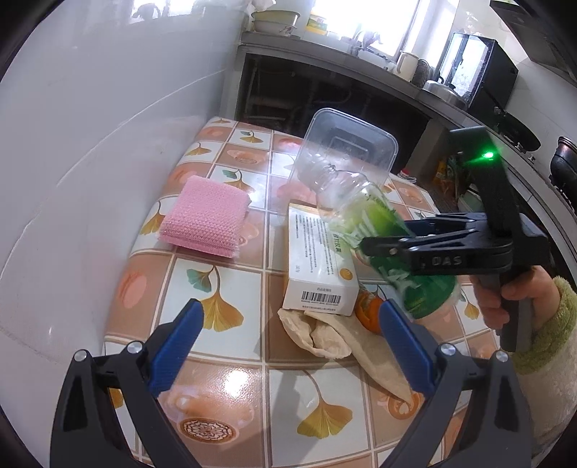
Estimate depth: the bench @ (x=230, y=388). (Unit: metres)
0.143 metres
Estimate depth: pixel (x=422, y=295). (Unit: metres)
0.162 metres
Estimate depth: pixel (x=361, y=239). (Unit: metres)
0.207 metres
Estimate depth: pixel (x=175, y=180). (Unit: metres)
0.293 metres
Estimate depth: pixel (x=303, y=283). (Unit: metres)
0.192 metres
